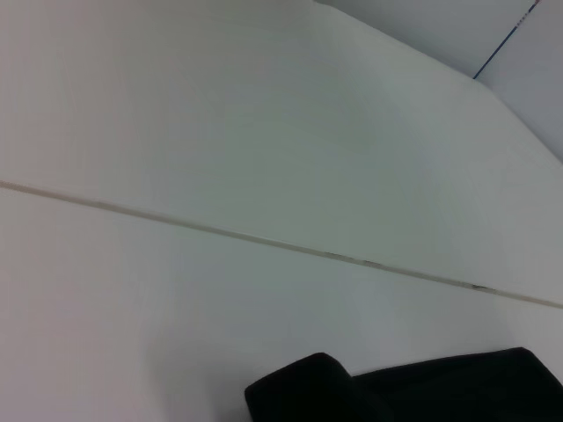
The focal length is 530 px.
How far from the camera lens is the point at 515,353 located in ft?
1.161

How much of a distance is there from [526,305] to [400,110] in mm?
297

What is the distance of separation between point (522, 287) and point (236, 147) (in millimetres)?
269

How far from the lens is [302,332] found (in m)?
0.276

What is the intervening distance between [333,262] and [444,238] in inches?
5.90

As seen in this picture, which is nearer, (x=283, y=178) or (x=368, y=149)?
(x=283, y=178)

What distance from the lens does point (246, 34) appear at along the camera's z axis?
564 mm

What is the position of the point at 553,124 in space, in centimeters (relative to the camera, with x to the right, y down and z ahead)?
(47.0, -15.2, 91.6)

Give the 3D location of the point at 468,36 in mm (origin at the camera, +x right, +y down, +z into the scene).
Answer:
(352, -325, 988)

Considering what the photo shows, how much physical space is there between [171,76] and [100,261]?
209 mm

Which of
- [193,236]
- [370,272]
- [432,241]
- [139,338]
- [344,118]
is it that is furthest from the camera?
[344,118]

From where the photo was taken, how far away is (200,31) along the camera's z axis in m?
0.505

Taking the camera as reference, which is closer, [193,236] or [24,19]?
[193,236]

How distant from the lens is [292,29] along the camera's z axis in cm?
66.3

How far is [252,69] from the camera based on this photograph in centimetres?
50.5

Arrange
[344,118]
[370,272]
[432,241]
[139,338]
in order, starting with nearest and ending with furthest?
1. [139,338]
2. [370,272]
3. [432,241]
4. [344,118]

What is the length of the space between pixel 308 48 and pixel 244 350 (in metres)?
0.473

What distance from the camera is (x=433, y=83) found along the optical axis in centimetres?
83.3

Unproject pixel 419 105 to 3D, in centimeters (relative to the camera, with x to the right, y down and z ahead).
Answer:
(18.8, -14.3, 70.6)

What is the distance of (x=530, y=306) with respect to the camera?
1.436 feet

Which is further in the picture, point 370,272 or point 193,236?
point 370,272

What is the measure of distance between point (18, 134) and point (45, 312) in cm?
11.1

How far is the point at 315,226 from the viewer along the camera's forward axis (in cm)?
35.8
